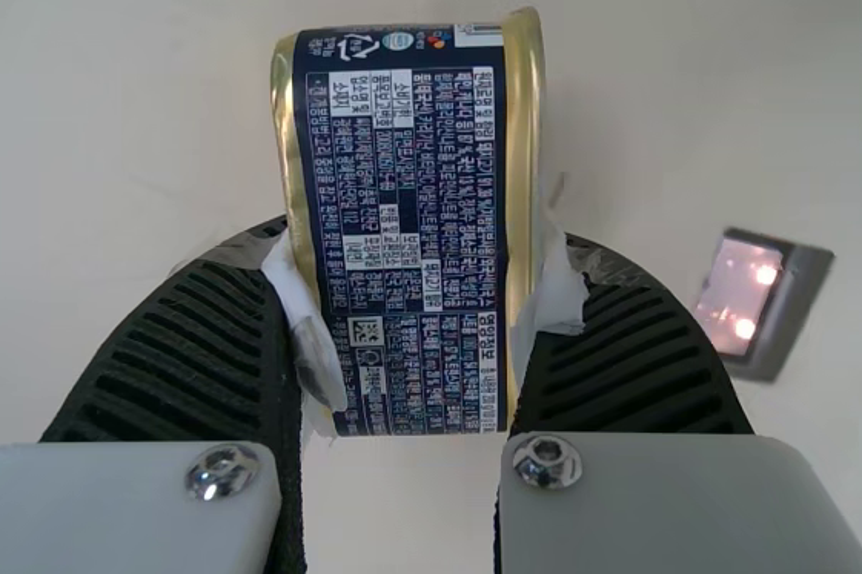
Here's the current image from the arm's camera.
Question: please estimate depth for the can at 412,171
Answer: 10.0 cm

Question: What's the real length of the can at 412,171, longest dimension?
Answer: 7.7 cm

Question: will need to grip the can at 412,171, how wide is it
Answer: 4.3 cm

